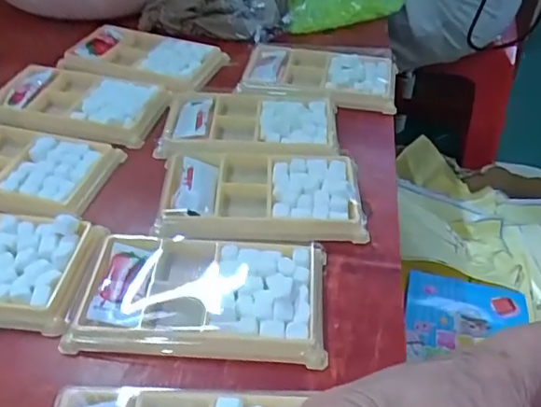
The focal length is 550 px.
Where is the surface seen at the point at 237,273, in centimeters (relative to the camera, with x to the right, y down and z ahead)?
(-1.9, 4.1, 31.9)

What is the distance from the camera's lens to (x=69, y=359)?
11.24 inches

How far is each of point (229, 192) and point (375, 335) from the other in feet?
0.449

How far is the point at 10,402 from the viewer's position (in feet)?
0.880

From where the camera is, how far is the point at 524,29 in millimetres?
1110

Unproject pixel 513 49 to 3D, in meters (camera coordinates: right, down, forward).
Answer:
(0.465, -0.296, 1.057)

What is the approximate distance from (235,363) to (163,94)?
255 mm

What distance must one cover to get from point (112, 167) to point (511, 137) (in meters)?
1.251

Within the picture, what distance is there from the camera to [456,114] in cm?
153.6

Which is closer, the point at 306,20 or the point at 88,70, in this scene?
the point at 88,70

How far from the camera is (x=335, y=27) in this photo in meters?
0.583

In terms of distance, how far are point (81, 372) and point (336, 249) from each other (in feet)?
0.533

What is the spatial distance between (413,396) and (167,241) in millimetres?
201

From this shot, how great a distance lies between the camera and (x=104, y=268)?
0.315 meters

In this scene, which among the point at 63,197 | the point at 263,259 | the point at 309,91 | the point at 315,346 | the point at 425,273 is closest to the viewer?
the point at 315,346

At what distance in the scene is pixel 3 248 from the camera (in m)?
0.327

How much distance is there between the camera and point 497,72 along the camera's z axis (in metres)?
1.135

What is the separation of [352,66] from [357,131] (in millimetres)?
71

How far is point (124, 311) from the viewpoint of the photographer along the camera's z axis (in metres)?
0.295

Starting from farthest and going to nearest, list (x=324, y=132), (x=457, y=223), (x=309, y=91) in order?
(x=457, y=223)
(x=309, y=91)
(x=324, y=132)

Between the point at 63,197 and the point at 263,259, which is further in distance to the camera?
the point at 63,197

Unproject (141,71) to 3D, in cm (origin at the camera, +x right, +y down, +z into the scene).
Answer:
(-11.2, -11.4, 47.9)

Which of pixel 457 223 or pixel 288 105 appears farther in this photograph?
pixel 457 223
